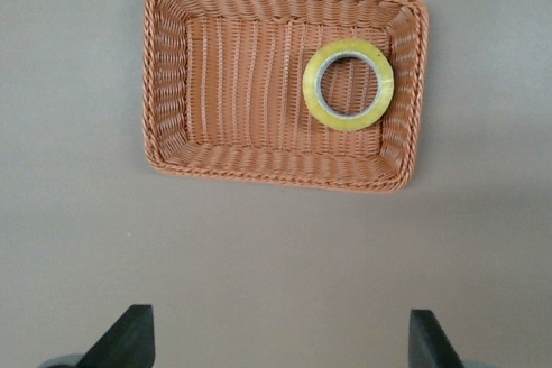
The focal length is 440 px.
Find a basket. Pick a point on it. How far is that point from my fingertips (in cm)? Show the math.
Where the fingertips would meet: pixel (282, 333), depth ≈ 16.4 cm
Basket: pixel (228, 74), depth ≈ 58.9 cm
Forward = object depth - fingertip depth = 58.9 - 16.4 = 42.5 cm
Right of the fingertips ≈ -10.0 cm
Down from the fingertips ≈ -19.0 cm
Straight-line distance = sqrt(forward^2 + right^2 + down^2) = sqrt(42.5^2 + (-10.0)^2 + (-19.0)^2) = 47.6 cm
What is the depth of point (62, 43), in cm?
59.1
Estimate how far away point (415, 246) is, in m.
0.622
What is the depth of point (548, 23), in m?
0.570
